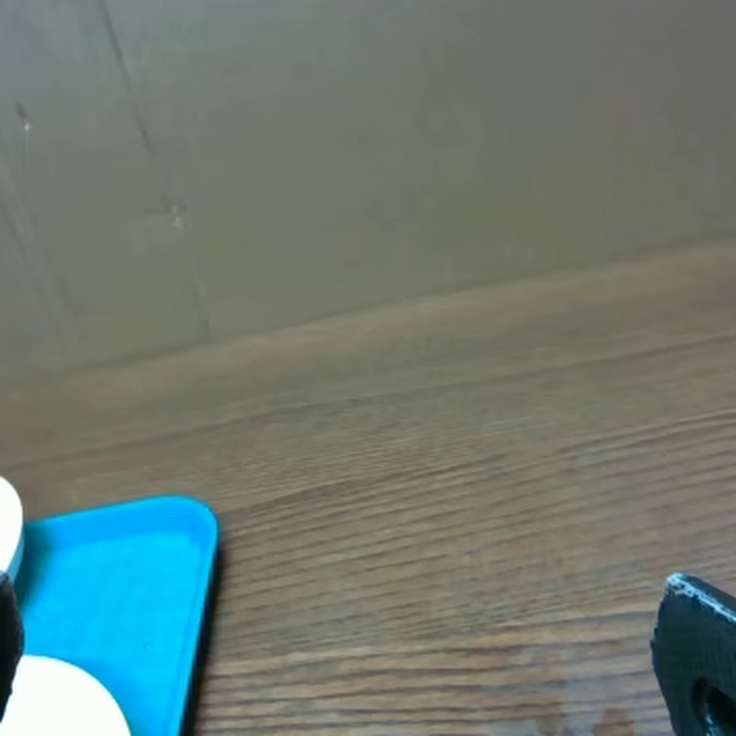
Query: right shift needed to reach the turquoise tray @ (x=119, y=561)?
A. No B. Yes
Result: A
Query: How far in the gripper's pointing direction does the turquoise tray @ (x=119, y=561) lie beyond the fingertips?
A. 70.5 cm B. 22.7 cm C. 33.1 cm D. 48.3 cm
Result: B
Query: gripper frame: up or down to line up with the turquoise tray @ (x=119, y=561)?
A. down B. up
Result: A
